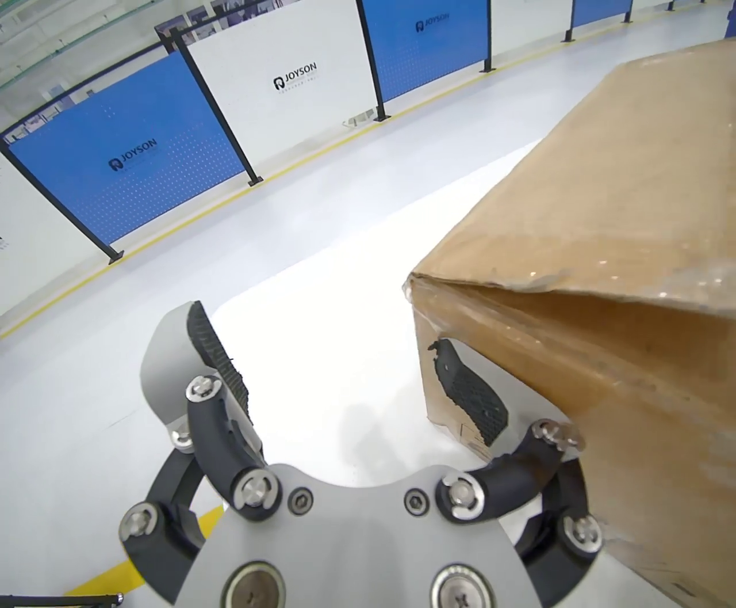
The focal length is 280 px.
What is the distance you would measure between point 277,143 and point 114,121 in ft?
3.883

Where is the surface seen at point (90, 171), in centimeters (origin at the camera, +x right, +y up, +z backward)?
(-199.1, 103.4, -189.8)

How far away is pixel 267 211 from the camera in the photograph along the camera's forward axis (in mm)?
2026

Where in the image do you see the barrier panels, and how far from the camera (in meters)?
[132,162], 1.992 meters

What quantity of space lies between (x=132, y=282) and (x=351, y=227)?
164.9cm

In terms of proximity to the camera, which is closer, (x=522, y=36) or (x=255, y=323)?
(x=255, y=323)

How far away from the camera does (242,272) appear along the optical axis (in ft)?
5.375

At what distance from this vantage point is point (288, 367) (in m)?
0.308

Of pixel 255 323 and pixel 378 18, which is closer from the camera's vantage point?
pixel 255 323

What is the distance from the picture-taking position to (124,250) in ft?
7.519

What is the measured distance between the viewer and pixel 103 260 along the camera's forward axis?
225.7 cm

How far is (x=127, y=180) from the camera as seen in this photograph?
2.037 m

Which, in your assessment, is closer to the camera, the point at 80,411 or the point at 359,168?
the point at 80,411

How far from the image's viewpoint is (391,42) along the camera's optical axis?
7.554 ft

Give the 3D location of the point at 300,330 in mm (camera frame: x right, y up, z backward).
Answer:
(-69, -25, -334)

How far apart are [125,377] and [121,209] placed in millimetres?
1558

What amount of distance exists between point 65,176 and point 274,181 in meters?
1.525

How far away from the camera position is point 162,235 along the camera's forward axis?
7.489 ft
